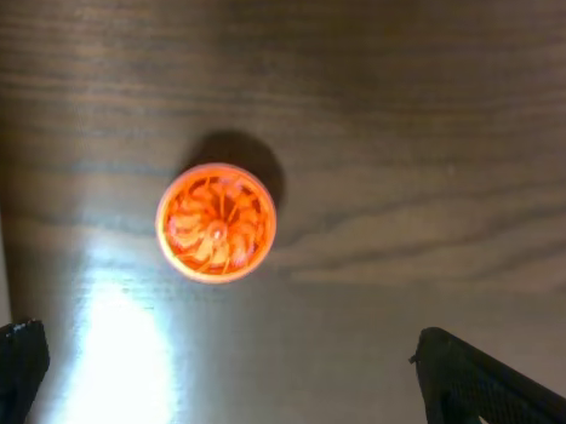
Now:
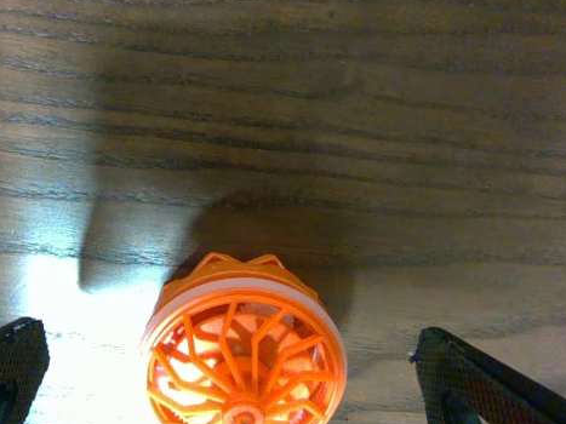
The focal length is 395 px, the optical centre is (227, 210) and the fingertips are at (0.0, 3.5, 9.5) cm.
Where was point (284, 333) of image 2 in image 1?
[238, 196]
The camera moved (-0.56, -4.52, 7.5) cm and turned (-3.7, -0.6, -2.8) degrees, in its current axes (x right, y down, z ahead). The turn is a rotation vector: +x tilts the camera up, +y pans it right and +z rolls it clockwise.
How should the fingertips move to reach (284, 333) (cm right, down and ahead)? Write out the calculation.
Match in image 1: (238, 196)
Lens distortion: small
With the camera's turn undone = (238, 196) rotated by (3.7, 0.6, 2.8) degrees = (243, 171)
Disparity in y = 171 − 333 = -162 px
Pixels from centre = 171 − 210 = -39 px
Depth = (focal length × move down − pixels from centre × move ahead) ÷ disparity = (395 × (-4.52) − (-39) × 7.5) ÷ (-162) = (-1785.4 − (-292.5)) ÷ (-162) = -1492.9 ÷ (-162) = 9.2 cm
Right of the camera = (x − centre x) × depth ÷ focal length = (284 − 227) × 9.2 ÷ 395 = 1.3 cm
Down from the camera = (y − centre y) × depth ÷ focal length = (333 − 210) × 9.2 ÷ 395 = 2.9 cm
From the fingertips = (right, down, depth) − fingertips = (1.3, 2.9, 9.2) − (0.0, 3.5, 9.5) = (1.3, -0.6, -0.3) cm
Between the fingers? yes
